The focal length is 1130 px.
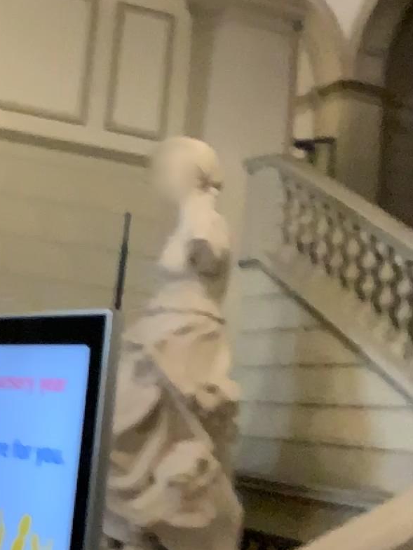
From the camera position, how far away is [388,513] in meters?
2.67

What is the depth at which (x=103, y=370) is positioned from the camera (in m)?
2.19

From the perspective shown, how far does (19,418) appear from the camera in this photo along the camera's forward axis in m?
2.35

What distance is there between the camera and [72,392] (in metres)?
2.22

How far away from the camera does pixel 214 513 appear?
107 inches
